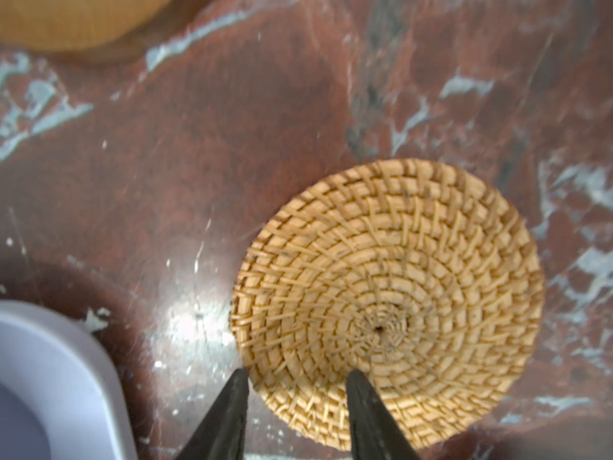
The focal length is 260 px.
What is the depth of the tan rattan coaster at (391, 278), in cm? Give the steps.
Actual size ~ 10.2 cm
Opposite edges: (242, 359), (536, 254)
Size in pixels = sqrt((536 - 242)**2 + (359 - 254)**2) = 312 px
Distance from the camera = focal length * actual size / size in pixels = 260 * 10.2 / 312 = 8.5 cm
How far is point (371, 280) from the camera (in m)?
0.09
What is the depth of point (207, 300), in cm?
9.5
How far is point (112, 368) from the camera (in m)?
0.09
